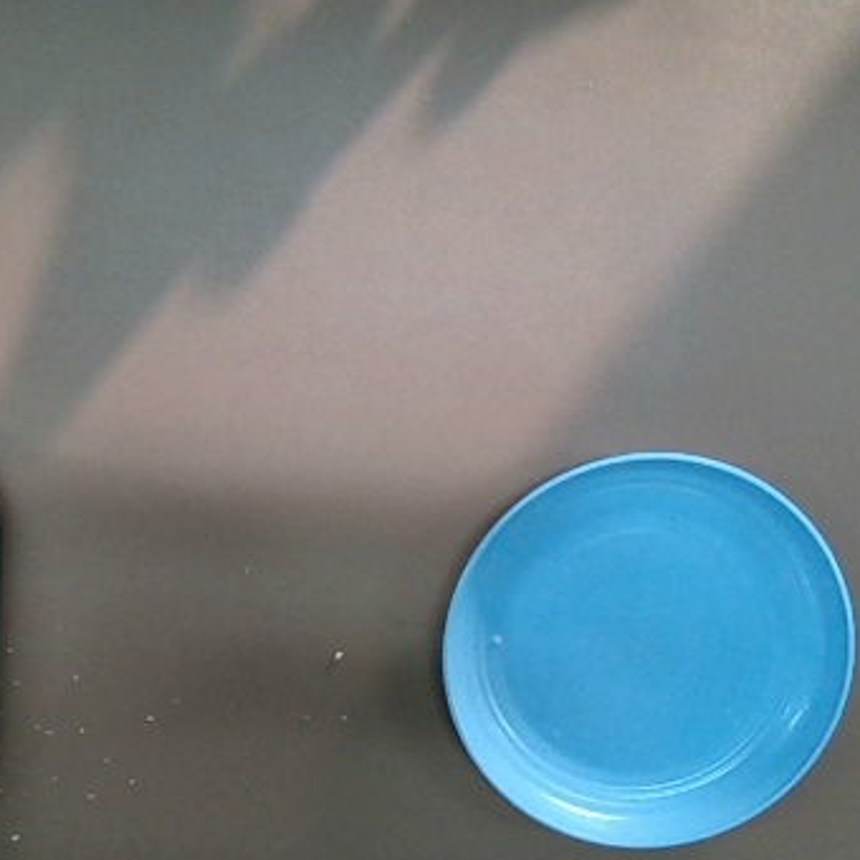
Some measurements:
I'm wondering whether the blue plate at 651,628 is less wide than 10 cm.
Answer: nope
How far does the camera sit from the blue plate at 651,628?
Answer: 49 cm
